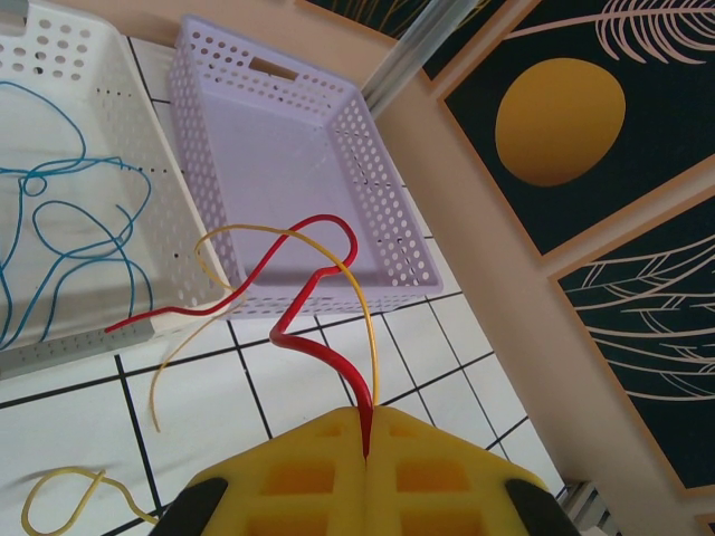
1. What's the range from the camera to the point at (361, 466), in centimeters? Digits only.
7
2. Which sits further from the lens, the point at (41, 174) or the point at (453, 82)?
point at (453, 82)
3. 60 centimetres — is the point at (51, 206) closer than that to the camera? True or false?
True
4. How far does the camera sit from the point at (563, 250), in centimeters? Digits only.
64
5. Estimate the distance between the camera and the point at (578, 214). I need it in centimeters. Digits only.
62
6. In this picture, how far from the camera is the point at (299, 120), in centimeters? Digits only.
63
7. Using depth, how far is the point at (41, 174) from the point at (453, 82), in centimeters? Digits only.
60
